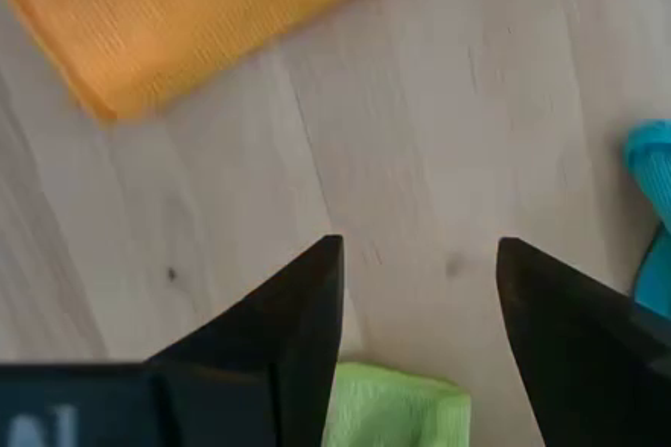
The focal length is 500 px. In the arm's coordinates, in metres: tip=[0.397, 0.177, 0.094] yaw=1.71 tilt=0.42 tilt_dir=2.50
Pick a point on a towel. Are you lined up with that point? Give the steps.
Towel: pixel (403, 411)
Spot straight below the gripper: (335, 203)
Error right in the picture ≈ 0.025 m
Error up in the picture ≈ -0.086 m
Picture right, in the arm's axes = (cos(yaw), sin(yaw)) = (cos(1.71), sin(1.71)) = (-0.139, 0.990)
Picture up, in the arm's axes = (-sin(yaw), cos(yaw)) = (-0.990, -0.139)
Move = error right × picture right + error up × picture up = 0.025 × (-0.139, 0.990) + (-0.086) × (-0.990, -0.139) = (0.082, 0.037) m
Target = tip + move = (0.397, 0.177) + (0.082, 0.037) = (0.479, 0.214) m
Length of the move = √(0.082² + 0.037²) = 0.090 m
Lined up (within 0.02 m)? 0.090 ≥ 0.02, so no
